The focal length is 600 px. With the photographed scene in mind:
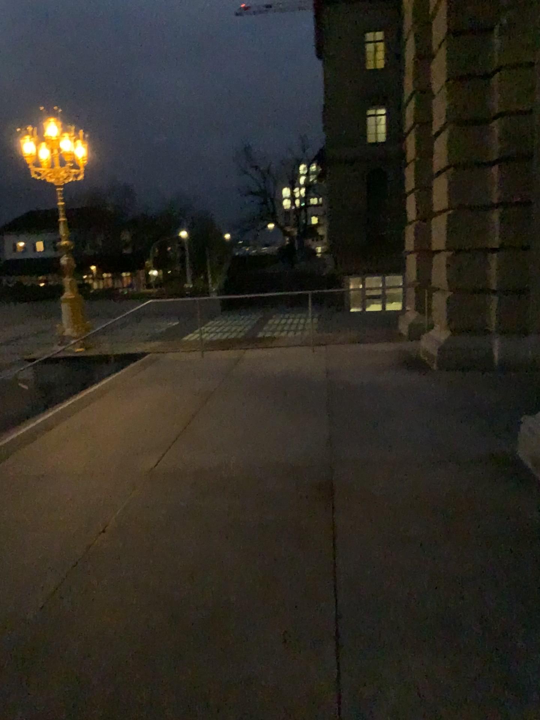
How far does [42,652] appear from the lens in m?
2.44

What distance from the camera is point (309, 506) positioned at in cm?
369

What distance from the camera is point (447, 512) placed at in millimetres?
3492

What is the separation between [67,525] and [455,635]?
2.28 m

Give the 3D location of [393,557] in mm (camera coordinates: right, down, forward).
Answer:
(629, 1031, 3021)

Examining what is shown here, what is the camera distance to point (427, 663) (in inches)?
88.8

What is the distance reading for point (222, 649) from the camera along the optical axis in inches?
94.3

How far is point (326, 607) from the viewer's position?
2.64 m

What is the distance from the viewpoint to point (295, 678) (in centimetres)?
222

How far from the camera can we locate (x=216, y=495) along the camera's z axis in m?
3.92

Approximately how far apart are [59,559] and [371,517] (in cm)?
174

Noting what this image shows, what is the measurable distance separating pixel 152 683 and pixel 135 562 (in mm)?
929

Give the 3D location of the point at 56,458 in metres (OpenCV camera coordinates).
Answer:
(-1.71, 0.85, 4.82)

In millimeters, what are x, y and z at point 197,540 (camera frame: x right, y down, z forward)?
(-399, 1043, 3328)

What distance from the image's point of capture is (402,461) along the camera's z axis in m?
4.33

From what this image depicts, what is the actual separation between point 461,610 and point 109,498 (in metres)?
2.34
